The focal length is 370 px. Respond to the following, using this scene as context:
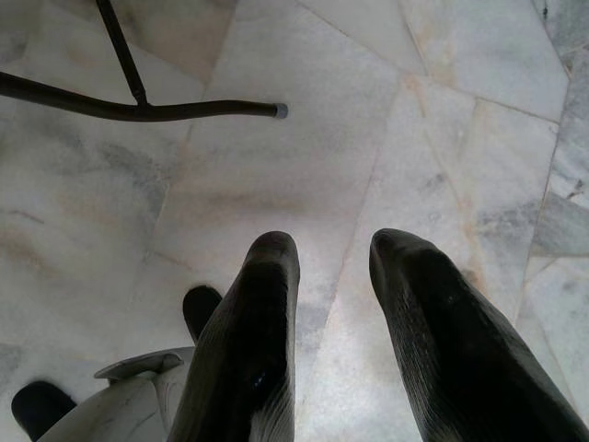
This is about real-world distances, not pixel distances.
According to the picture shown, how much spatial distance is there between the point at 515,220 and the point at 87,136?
79.1cm

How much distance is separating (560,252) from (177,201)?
706mm

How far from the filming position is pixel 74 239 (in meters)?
0.622

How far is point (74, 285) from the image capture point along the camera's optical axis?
614 mm

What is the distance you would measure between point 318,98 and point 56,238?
1.708ft

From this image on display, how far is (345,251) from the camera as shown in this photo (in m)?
0.655

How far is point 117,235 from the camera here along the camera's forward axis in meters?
0.628

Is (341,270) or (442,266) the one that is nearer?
(442,266)

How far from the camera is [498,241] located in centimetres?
68.1

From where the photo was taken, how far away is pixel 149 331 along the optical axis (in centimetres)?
61.2

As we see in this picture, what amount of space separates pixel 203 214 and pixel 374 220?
0.302 metres

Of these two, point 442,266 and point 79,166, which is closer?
point 442,266

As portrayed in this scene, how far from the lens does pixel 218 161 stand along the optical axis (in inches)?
25.80

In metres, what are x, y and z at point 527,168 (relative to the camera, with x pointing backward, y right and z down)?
(-0.704, 0.442, -0.087)

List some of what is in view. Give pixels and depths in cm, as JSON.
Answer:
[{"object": "table leg bar", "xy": [138, 109], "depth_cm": 49.5}]

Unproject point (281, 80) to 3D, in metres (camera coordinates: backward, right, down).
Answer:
(-0.686, -0.029, -0.249)

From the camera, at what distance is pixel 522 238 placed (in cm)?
68.6

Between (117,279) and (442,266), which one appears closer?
(442,266)
